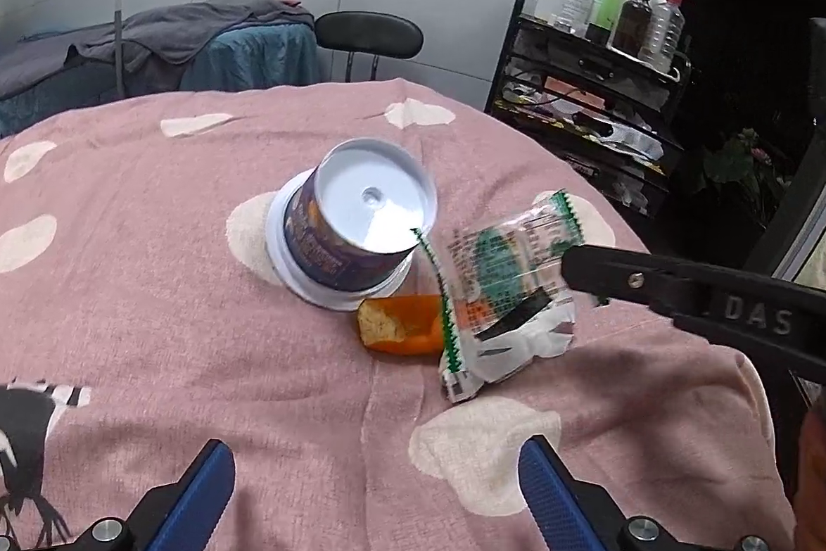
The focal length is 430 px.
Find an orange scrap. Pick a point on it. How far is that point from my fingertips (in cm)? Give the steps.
Where the fingertips would meet: pixel (377, 440), depth ≈ 13.1 cm
Orange scrap: pixel (400, 322), depth ≈ 23.8 cm
Ahead = object depth - fingertip depth = 23.8 - 13.1 = 10.7 cm
Right of the fingertips ≈ 1.3 cm
Down from the fingertips ≈ -3.8 cm
Straight-line distance = √(ahead² + right² + down²) = √(10.7² + 1.3² + (-3.8)²) = 11.4 cm
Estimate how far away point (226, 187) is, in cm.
26.3
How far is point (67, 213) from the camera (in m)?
0.244
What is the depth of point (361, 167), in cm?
21.1
